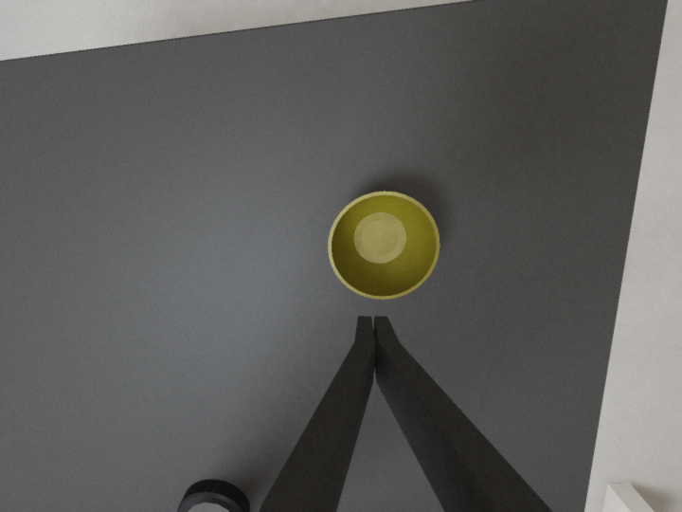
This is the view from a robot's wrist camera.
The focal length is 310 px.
what move, relative to the hand itself, reaches the surface at (296,137)
Measure in cm. Digits only. Count left and up and forward as positive.
Answer:
(5.7, 8.6, 19.4)
From fingertips to the bowl at (384,245), what's the distance in cm? Digits only.
Answer:
18.7
Estimate how much forward motion is left before the fingertips come level with the surface at (134,402). Measure in cm. Digits only.
Answer:
19.0
If you want to line up with the surface at (134,402), is it a left or a right move?
Answer:
left
Q: in the gripper frame, how should the end effector translate to align with the surface at (33,349) in cm? Digits only. Use signs: + is left and up.
Answer:
(37.3, -14.4)
